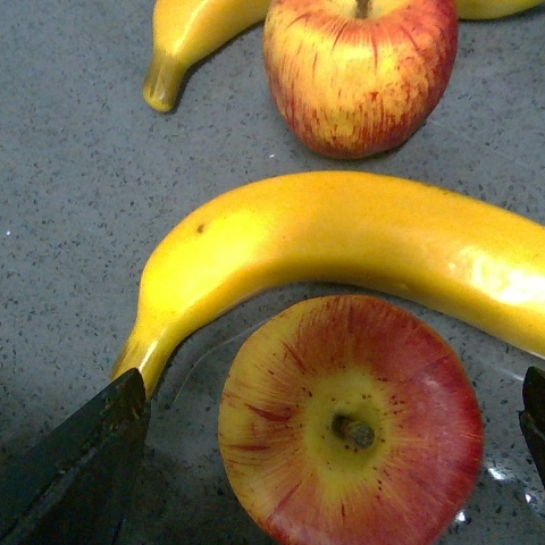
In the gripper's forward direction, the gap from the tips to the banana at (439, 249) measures 0.05 meters.
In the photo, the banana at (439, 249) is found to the right of the gripper.
